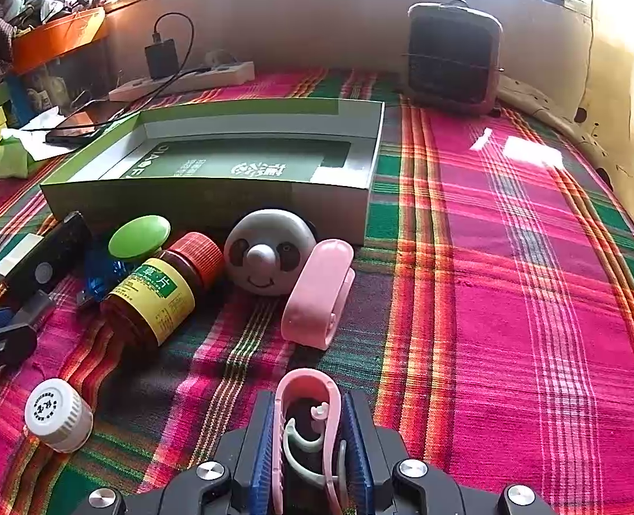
For this image, determine the depth of point [300, 459].

10.1 centimetres.

nearer the camera? point [280, 114] or point [306, 414]

Point [306, 414].

From this vantage point, how far off is point [415, 281]?

17.1 centimetres.

How far does point [306, 414] sit from point [415, 503]?

5.5 centimetres.

Could you estimate how far point [454, 363] is from the camera?

13.6 centimetres.

Quick one: depth of point [415, 503]?

6.2 centimetres.

